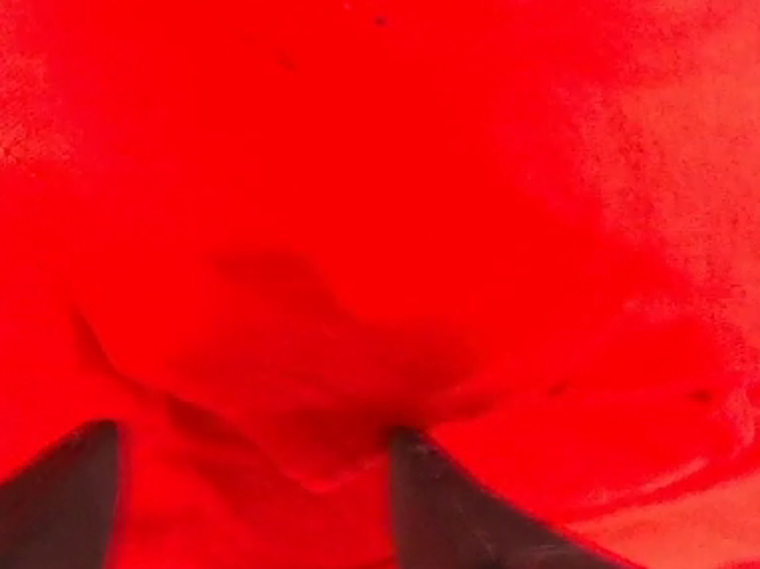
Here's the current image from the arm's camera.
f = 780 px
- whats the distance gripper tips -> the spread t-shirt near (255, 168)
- approximately 51 millimeters
